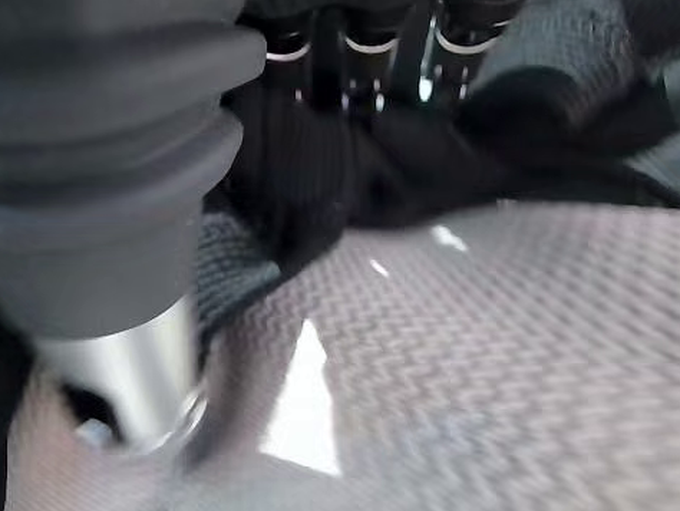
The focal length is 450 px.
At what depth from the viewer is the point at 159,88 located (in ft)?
0.182

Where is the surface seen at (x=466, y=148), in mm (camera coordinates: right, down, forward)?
(37, -31, 140)

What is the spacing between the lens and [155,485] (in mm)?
98

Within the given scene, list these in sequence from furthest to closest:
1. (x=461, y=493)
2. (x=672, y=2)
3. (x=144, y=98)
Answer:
1. (x=672, y=2)
2. (x=461, y=493)
3. (x=144, y=98)

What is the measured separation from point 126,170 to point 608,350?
0.294 ft

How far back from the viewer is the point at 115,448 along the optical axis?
0.097 metres

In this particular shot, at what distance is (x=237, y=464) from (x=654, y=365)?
0.273 feet

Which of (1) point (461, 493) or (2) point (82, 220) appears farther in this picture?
(1) point (461, 493)

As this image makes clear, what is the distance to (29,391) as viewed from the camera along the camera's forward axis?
0.298ft

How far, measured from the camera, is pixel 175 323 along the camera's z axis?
81 mm

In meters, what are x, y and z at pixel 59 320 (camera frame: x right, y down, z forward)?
(-0.047, 0.011, 0.072)

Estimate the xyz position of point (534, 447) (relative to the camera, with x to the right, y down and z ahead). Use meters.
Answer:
(0.035, 0.035, 0.086)

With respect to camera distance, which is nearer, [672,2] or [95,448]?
[95,448]

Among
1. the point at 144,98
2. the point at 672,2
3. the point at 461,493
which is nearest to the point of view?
the point at 144,98

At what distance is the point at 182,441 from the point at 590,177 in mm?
140

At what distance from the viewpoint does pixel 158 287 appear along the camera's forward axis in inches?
2.86

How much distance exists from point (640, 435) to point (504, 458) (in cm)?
2.2

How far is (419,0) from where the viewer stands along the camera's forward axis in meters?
0.082

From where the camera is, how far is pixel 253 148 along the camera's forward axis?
0.402 feet

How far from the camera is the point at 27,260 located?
0.062 m

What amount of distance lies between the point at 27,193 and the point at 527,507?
0.093m

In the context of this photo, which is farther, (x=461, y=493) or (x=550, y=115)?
(x=550, y=115)
